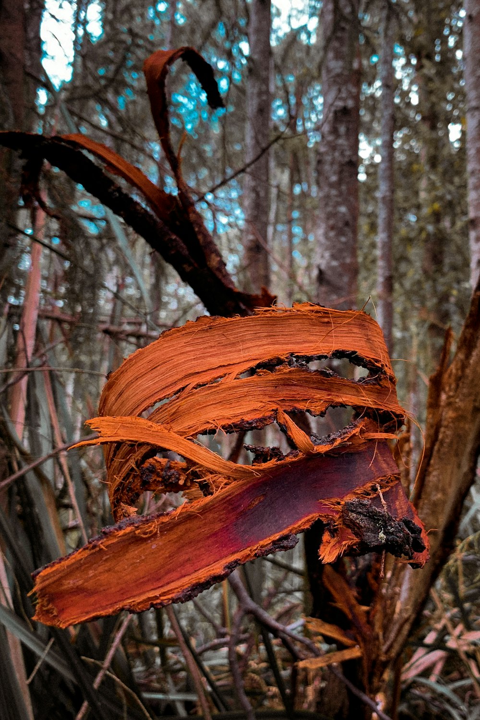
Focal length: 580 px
Q1. What's the distance from my viewpoint to the spot at (75, 574)?
A1. The spot at (75, 574) sits about 0.39 metres away.

Q2. Tell me the distance from the camera to the spot at (248, 501).
A2. It's roughly 0.43 metres from the lens.

Q3. How far do you reckon the spot at (248, 501) is from the shredded bark ribbon at (230, 490)?
A3. I'd say 0.02 metres.

Q4. The spot at (302, 470) is how far from the camera?
A4. The camera is 0.45 metres from the spot at (302, 470).

